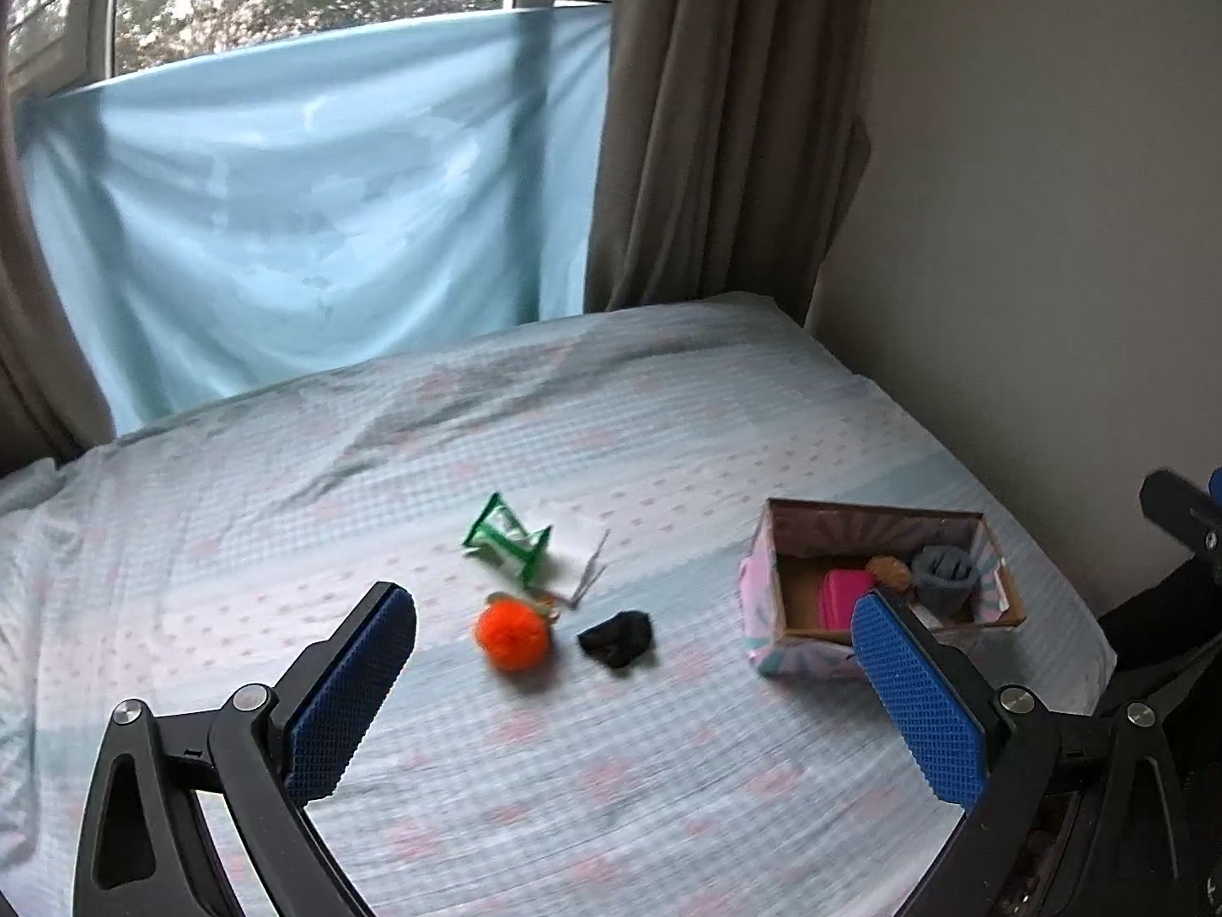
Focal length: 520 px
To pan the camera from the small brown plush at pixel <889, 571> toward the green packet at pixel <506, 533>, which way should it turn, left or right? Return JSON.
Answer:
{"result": "left"}
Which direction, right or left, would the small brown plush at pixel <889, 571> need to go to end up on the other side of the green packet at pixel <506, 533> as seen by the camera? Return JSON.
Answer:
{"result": "left"}
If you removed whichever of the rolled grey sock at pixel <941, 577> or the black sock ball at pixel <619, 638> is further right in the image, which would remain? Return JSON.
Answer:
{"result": "the black sock ball"}
